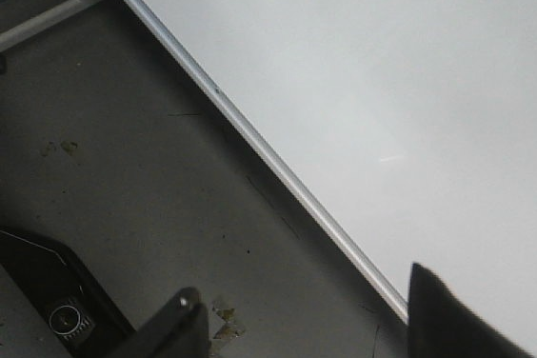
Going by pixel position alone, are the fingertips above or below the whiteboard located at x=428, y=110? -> below
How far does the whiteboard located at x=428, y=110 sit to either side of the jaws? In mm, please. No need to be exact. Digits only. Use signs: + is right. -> 91
